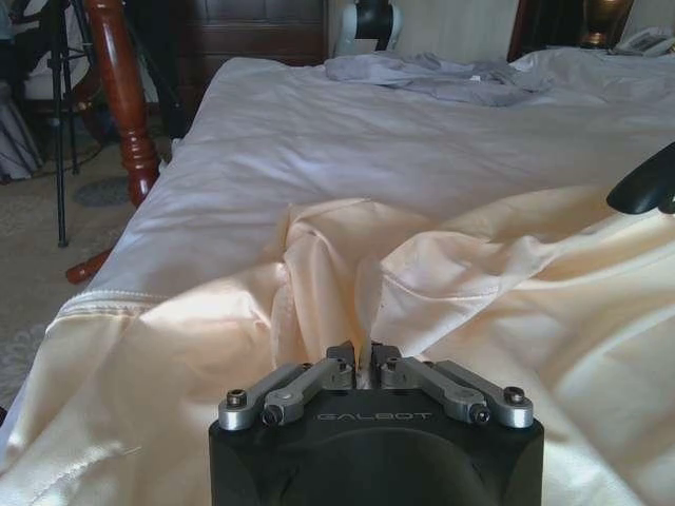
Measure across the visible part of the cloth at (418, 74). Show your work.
Actual span ~ 61.7 cm
Opposite edges: (325, 64), (544, 89)
Span in the image = sqrt((544 - 325)**2 + (89 - 64)**2) = 220 px
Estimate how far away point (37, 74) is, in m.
2.39
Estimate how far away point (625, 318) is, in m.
0.34
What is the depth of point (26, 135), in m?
2.15
